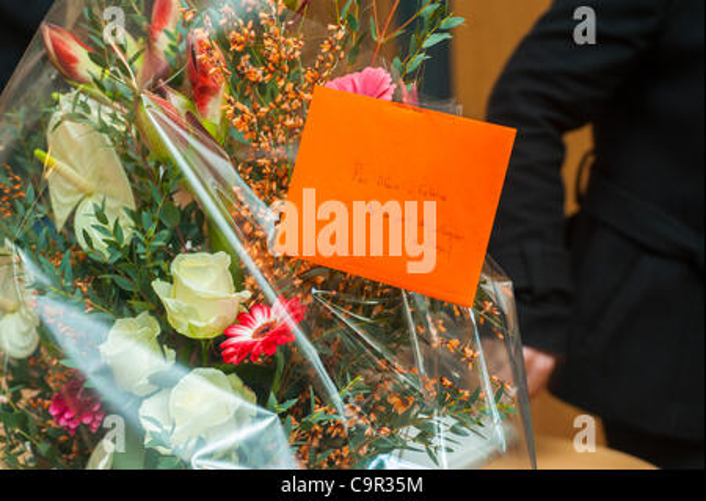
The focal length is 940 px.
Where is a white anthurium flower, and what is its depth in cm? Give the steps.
Position in the image: (83, 160)
Edges: (71, 93), (80, 237)
Apparent size = sqrt((80 - 71)**2 + (237 - 93)**2) = 144 px
True size ~ 11.6 cm
Depth = focal length * true size / apparent size = 940 * 11.6 / 144 = 75.7 cm
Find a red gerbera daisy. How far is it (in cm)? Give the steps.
Position in the image: (262, 330)
Edges: (223, 355), (303, 305)
Apparent size = sqrt((303 - 223)**2 + (355 - 305)**2) = 94 px
True size ~ 7.2 cm
Depth = focal length * true size / apparent size = 940 * 7.2 / 94 = 72.0 cm
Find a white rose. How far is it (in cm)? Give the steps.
Position in the image: (200, 410)
Edges: (140, 421), (254, 398)
Apparent size = sqrt((254 - 140)**2 + (421 - 398)**2) = 116 px
True size ~ 8.8 cm
Depth = focal length * true size / apparent size = 940 * 8.8 / 116 = 71.3 cm
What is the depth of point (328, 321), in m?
0.754
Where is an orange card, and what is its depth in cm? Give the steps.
Position in the image: (396, 193)
Edges: (295, 168), (493, 219)
Apparent size = sqrt((493 - 295)**2 + (219 - 168)**2) = 204 px
True size ~ 15.7 cm
Depth = focal length * true size / apparent size = 940 * 15.7 / 204 = 72.3 cm
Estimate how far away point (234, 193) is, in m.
0.728
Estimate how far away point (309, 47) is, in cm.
74.8
